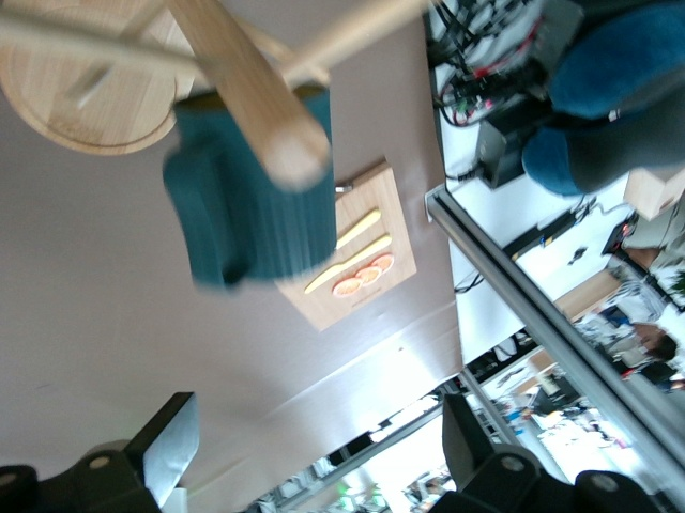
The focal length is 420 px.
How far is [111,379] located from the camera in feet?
2.19

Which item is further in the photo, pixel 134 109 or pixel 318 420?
pixel 318 420

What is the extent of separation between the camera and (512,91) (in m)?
0.57

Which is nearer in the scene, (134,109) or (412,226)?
(134,109)

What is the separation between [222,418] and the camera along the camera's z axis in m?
0.98

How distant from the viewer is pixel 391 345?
1157mm

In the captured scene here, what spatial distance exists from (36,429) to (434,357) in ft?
3.67

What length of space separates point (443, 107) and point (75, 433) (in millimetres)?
816

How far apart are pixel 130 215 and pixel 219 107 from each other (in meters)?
0.36

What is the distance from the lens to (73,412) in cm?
67.8

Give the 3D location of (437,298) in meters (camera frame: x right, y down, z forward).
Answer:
(0.236, 0.097, 1.073)

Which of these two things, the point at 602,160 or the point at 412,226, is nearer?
the point at 602,160

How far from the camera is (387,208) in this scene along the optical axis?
0.66 m

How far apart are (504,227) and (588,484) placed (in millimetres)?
930

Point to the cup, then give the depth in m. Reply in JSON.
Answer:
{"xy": [253, 192], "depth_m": 0.177}

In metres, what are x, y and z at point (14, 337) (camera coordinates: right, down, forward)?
(-0.411, 0.094, 0.510)

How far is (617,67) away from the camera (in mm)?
500

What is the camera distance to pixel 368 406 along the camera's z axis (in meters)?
1.51
